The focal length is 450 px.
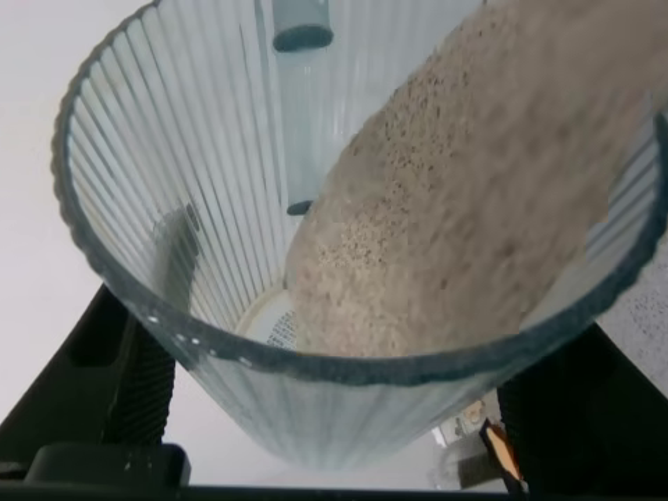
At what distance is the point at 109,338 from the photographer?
80 mm

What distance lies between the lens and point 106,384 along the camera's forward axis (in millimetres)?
71

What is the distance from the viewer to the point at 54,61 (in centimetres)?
23.6

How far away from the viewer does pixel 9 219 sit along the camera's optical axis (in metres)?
0.300

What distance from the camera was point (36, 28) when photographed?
0.223 m

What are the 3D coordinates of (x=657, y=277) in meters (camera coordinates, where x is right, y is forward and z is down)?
(0.216, 0.324, 0.018)

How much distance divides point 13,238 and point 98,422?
32.0 centimetres

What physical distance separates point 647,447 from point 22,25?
297mm

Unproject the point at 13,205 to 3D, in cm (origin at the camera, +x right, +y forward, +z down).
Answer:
(-22.6, 29.4, -3.2)

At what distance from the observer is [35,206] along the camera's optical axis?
0.983 feet

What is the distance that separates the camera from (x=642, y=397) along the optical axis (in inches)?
3.04

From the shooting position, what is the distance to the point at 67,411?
0.217 feet

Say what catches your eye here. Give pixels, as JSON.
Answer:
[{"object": "beige powder", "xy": [462, 209]}, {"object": "ribbed translucent cup", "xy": [199, 195]}]
